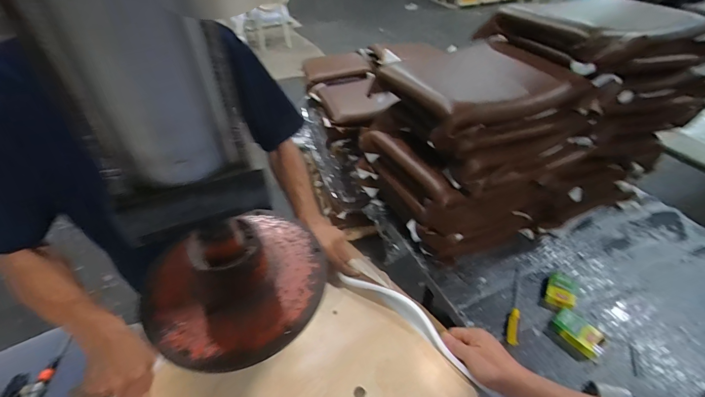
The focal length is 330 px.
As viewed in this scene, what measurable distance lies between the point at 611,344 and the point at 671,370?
146 mm

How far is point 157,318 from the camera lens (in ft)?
0.798

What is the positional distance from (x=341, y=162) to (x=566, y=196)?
1066mm

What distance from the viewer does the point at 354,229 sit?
210.5 centimetres

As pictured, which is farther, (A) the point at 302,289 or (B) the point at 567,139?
(B) the point at 567,139

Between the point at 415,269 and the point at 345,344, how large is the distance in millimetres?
724

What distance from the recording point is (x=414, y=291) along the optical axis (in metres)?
1.309

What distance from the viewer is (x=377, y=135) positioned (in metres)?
1.131

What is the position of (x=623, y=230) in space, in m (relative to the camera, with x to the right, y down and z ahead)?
(1.003, 0.118, 1.219)

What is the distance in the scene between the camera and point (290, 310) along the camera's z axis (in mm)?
249

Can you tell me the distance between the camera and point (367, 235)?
2.076m

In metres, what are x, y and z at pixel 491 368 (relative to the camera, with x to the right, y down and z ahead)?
(0.215, 0.262, 0.508)

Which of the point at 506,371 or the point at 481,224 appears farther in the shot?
the point at 481,224

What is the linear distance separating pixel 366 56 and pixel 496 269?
5.655 ft

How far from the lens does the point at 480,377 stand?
0.519 meters

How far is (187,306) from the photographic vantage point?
0.821 ft

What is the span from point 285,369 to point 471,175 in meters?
0.656

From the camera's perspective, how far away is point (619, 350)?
90.9 centimetres

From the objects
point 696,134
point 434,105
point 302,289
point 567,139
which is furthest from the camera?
point 696,134

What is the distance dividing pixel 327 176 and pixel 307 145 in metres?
0.363

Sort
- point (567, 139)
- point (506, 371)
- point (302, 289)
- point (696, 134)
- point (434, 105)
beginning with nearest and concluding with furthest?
1. point (302, 289)
2. point (506, 371)
3. point (434, 105)
4. point (567, 139)
5. point (696, 134)

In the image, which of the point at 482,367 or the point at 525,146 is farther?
the point at 525,146

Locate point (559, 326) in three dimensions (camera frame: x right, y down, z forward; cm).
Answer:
(60.7, 37.4, 96.6)
